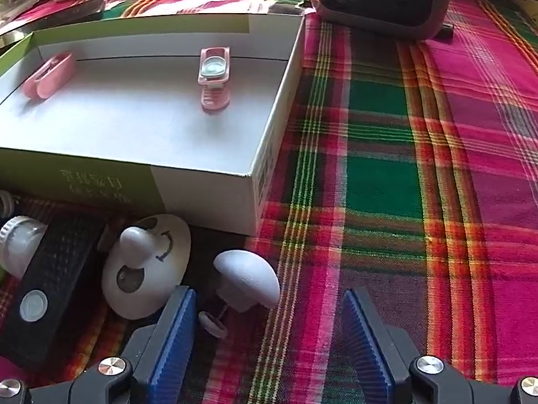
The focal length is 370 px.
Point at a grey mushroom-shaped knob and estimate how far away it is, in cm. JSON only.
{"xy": [247, 283], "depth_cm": 11.3}
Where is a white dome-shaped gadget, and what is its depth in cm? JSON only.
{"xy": [145, 264], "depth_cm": 11.8}
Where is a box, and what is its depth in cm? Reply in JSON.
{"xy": [129, 138], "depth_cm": 19.2}
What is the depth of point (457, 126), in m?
0.19
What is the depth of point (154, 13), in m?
0.32
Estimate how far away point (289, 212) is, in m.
0.16
